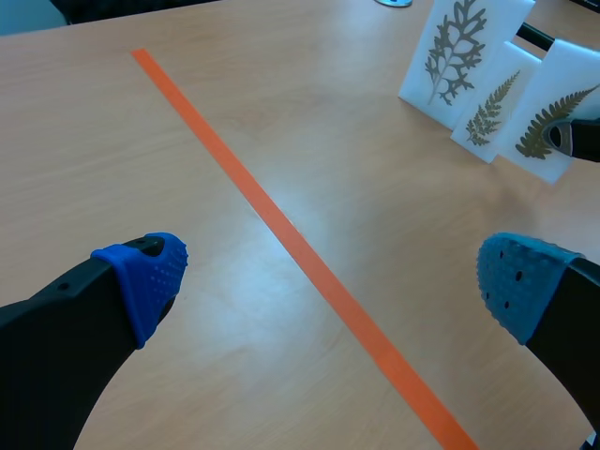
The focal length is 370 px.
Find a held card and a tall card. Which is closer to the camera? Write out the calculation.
Held card: at (555, 116), depth ≈ 31.1 cm
Tall card: at (457, 55), depth ≈ 38.0 cm
Compare the depths: 31.1 < 38.0
Answer: held card
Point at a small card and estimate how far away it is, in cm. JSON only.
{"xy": [492, 109], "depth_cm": 36.7}
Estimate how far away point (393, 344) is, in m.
0.268
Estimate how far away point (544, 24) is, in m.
0.658
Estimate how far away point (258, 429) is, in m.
0.228
